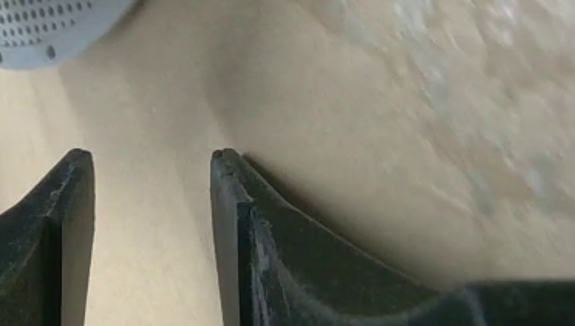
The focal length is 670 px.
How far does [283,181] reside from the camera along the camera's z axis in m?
0.138

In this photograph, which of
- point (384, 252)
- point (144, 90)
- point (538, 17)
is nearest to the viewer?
point (538, 17)

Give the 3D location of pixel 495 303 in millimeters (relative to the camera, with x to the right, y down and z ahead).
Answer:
(10, 7, 37)

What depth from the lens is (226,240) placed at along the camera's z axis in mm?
126

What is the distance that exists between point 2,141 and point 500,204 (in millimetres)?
305

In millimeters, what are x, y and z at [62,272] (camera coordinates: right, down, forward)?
(-33, 16, 96)

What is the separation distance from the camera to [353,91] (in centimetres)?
11.7

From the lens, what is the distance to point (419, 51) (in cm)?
10.4

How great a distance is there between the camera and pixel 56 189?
4.34 inches

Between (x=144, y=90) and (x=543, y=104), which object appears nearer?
(x=543, y=104)

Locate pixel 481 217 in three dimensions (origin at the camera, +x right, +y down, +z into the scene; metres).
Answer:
(0.026, 0.007, 0.101)

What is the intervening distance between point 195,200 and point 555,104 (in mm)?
100

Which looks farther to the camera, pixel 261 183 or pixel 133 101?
pixel 133 101

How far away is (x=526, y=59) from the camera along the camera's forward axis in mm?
90

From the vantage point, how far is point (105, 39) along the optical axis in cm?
20.2

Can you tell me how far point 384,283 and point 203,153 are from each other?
89mm

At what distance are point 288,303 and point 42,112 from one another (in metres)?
0.227

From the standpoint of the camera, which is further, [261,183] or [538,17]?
[261,183]

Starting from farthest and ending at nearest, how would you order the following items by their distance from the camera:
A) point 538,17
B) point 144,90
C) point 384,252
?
point 144,90 → point 384,252 → point 538,17

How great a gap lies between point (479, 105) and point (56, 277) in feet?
0.206

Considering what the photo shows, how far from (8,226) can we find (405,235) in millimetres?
62

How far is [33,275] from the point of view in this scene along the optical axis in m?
0.079

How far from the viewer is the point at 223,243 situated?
0.136 metres
